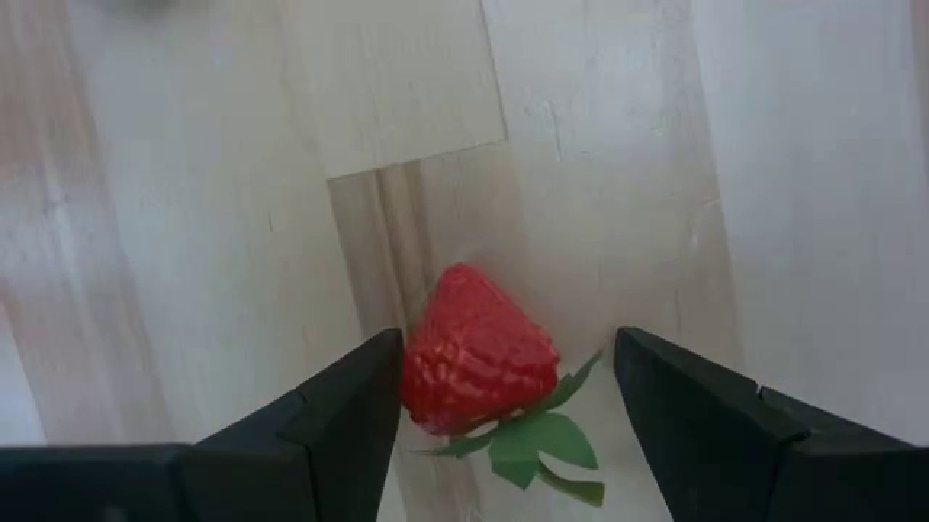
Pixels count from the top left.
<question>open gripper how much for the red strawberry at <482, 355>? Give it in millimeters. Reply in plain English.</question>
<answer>A grasp on the red strawberry at <482, 355> requires a jaw opening of about 32 millimeters.</answer>
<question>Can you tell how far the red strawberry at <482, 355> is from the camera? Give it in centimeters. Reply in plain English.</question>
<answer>The red strawberry at <482, 355> has a depth from the camera of 9.4 centimeters.</answer>
